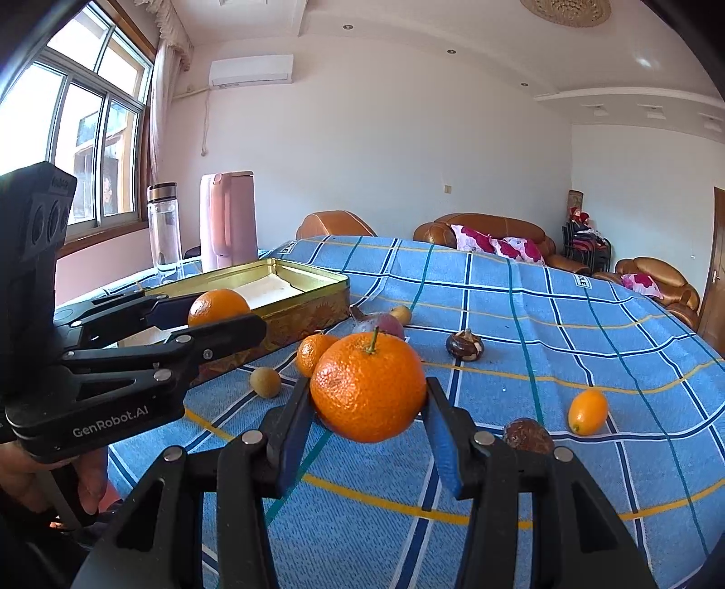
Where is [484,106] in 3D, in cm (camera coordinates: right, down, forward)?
(144.3, -249.8, 246.9)

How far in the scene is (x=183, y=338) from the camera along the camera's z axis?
10.1cm

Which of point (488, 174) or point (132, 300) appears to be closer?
point (132, 300)

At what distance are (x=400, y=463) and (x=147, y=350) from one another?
0.153m

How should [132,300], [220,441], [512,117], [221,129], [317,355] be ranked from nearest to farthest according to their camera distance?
[132,300], [220,441], [317,355], [221,129], [512,117]

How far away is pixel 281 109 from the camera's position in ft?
6.555

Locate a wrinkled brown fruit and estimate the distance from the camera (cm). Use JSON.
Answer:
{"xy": [528, 436], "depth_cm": 13.9}

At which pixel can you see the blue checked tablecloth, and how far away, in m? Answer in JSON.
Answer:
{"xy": [566, 290], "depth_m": 0.396}

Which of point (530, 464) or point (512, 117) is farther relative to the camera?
point (512, 117)

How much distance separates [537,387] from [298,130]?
2.719 metres

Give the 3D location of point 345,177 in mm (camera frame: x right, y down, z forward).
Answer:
(-192, -1290, 2453)

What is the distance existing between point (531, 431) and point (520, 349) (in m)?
0.164

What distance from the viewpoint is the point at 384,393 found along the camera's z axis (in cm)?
9.2

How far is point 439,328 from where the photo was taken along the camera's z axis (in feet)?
1.108

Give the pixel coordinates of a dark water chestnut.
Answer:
(465,347)

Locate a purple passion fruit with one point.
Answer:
(380, 322)

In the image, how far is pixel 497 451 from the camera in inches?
2.60

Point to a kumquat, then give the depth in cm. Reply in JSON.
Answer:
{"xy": [587, 412], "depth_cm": 15.1}

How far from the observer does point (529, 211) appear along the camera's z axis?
3149 millimetres

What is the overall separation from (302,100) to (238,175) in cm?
233.0

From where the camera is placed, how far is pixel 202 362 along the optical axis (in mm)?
108

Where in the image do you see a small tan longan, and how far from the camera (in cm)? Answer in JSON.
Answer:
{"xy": [266, 381], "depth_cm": 20.4}

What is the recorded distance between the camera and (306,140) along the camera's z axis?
7.226 feet
